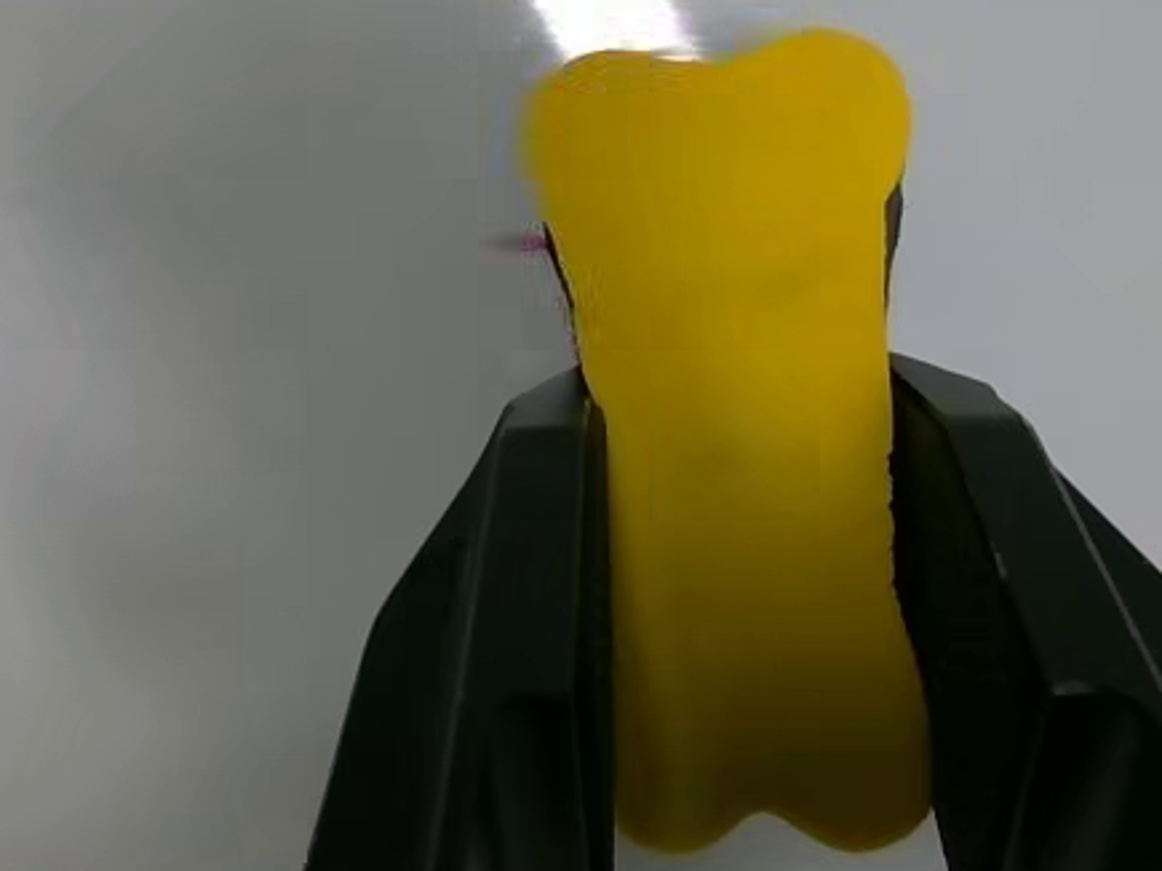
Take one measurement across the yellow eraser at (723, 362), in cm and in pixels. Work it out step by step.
Actual span ≈ 6.3 cm
Endpoints: (715, 62), (736, 820)
Span in pixels = √((736 − 715)² + (820 − 62)²) = 758 px
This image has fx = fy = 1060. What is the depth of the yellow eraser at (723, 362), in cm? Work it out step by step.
Depth = focal length × actual span / span in pixels = 1060 × 6.3 / 758 = 8.8 cm
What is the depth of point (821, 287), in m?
0.086
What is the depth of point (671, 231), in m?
0.087
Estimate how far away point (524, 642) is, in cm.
6.3
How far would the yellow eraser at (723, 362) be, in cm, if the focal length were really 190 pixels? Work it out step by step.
Depth = focal length × actual span / span in pixels = 190 × 6.3 / 758 = 1.6 cm
